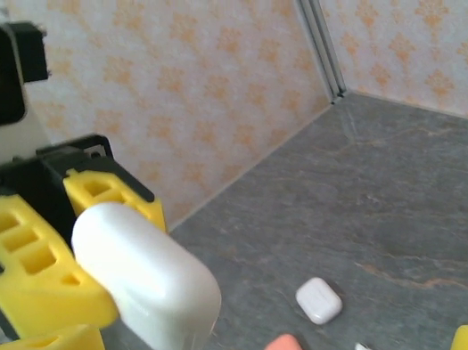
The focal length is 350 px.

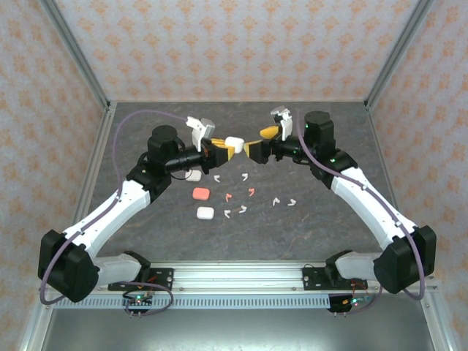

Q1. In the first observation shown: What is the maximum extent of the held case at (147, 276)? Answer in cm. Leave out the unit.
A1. 5.9

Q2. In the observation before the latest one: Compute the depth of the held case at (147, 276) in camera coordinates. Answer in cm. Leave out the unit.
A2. 10.8

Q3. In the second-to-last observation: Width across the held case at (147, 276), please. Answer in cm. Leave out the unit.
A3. 3.0

